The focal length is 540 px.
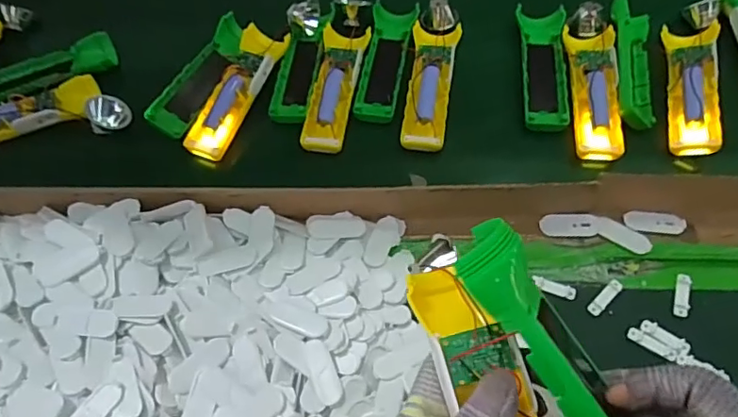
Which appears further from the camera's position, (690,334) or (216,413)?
(690,334)

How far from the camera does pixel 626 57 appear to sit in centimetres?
54.4

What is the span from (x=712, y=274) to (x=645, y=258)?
0.177 feet

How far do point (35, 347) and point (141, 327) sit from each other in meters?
0.078

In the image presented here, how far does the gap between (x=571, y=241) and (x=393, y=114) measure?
0.709ft

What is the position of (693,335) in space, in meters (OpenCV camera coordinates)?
(0.258, 0.101, 0.427)

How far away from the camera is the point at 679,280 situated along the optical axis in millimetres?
451

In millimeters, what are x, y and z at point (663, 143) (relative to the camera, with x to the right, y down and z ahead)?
(291, -64, 532)

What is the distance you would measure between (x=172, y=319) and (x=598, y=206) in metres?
0.362

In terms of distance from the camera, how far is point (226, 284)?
42.7cm

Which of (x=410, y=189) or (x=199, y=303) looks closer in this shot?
(x=199, y=303)

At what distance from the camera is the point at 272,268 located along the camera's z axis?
44.0 centimetres

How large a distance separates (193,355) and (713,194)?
44.9cm

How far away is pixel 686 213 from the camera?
0.473 metres

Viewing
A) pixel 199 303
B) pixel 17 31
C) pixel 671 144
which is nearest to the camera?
pixel 199 303

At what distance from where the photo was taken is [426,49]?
583 mm

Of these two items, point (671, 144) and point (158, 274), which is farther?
point (671, 144)

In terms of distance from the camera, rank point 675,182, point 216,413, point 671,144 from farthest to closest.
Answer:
point 671,144
point 675,182
point 216,413

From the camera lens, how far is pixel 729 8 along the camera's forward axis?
594 millimetres

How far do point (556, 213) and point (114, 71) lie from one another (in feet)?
1.662

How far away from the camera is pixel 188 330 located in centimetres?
40.3

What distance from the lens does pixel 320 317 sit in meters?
0.416

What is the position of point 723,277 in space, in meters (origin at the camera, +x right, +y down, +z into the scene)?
(0.297, 0.058, 0.451)
